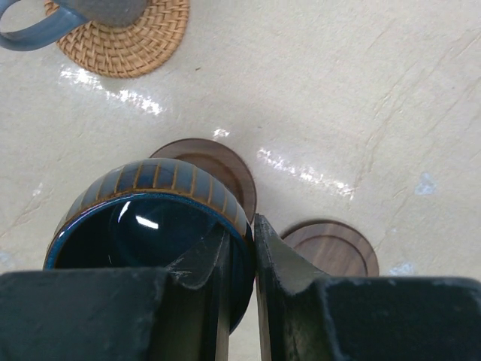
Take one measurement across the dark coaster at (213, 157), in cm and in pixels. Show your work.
Actual size ≈ 7.1 cm
Opposite edges: (173, 142), (256, 196)
Size in pixels = √((256 − 173)² + (196 − 142)²) = 99 px
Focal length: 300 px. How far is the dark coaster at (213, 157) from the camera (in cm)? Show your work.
Depth = focal length × actual size ÷ size in pixels = 300 × 7.1 ÷ 99 = 21.5 cm
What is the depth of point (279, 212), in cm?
22.7
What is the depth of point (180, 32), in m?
0.20
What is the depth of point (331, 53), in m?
0.21
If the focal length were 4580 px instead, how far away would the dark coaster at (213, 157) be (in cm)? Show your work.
Depth = focal length × actual size ÷ size in pixels = 4580 × 7.1 ÷ 99 = 328.5 cm
